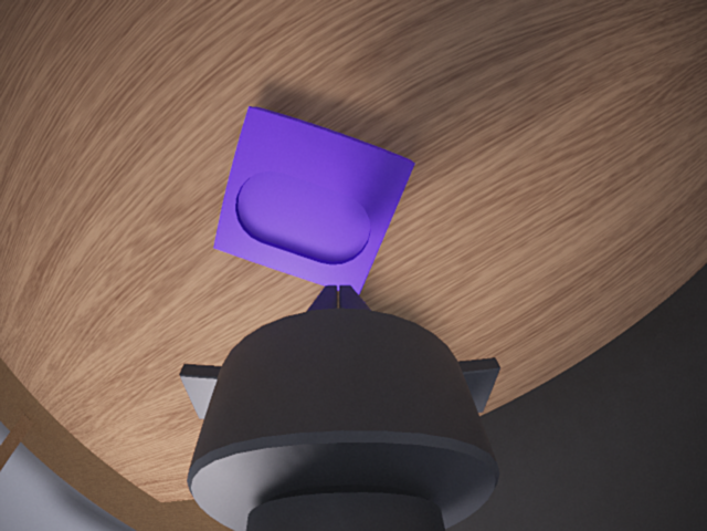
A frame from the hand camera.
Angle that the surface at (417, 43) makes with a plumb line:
90°
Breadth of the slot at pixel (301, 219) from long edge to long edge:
0.04 meters
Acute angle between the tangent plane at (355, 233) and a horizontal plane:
0°
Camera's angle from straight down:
25°
